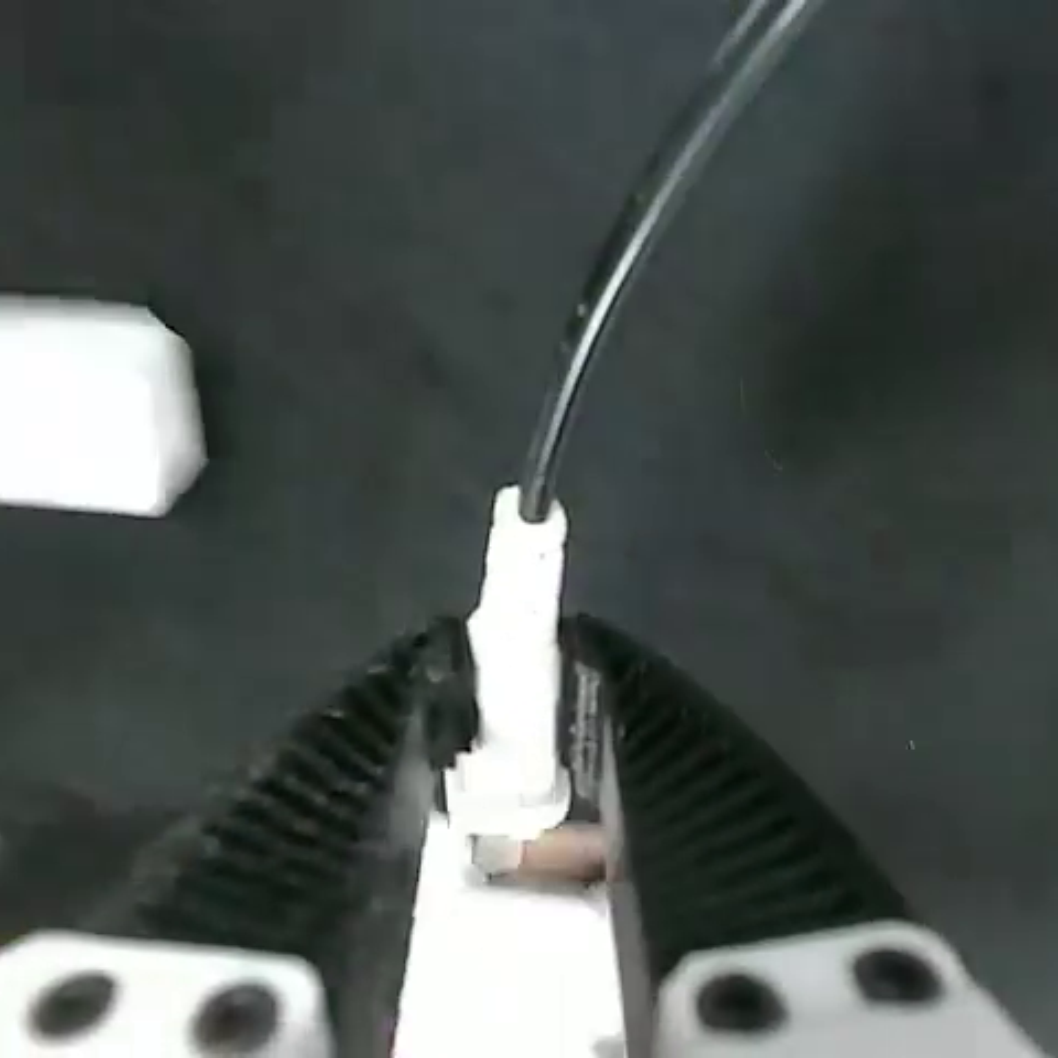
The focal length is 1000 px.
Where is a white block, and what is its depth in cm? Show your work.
Position in the image: (27, 408)
Edge pixels: (37, 506), (48, 299)
Apparent size = sqrt((48 - 37)^2 + (506 - 299)^2) = 207 px
Physical size ≈ 3.7 cm
Depth = focal length * physical size / apparent size = 1000 * 3.7 / 207 = 17.9 cm
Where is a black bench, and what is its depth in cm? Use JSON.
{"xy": [1030, 441], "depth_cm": 18.3}
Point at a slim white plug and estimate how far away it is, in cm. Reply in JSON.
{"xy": [516, 583], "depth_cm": 12.5}
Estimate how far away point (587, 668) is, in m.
0.12
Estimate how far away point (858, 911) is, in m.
0.08
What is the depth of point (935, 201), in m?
0.16
